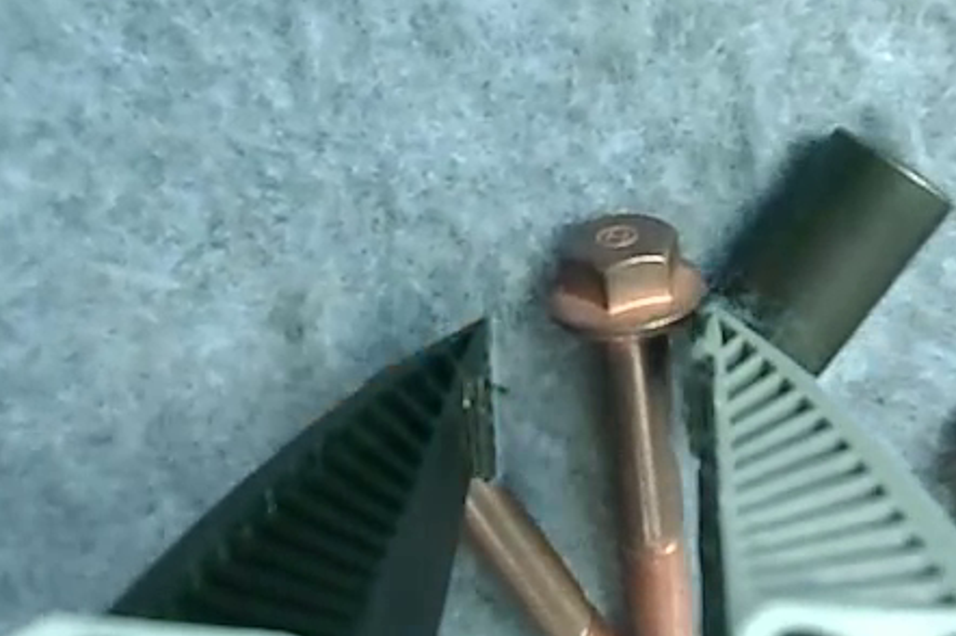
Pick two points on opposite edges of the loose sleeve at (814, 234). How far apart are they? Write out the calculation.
Real span ≈ 2.0 cm
Edges: (766, 197), (888, 291)
Apparent span = √((888 − 766)² + (291 − 197)²) = 154 px
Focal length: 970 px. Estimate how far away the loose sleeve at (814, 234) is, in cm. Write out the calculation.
Depth = focal length × real span ÷ apparent span = 970 × 2.0 ÷ 154 = 12.6 cm
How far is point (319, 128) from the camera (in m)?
0.121
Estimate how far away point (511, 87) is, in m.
0.124
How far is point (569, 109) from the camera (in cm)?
12.6
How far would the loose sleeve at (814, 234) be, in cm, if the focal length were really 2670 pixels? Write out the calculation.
Depth = focal length × real span ÷ apparent span = 2670 × 2.0 ÷ 154 = 34.7 cm
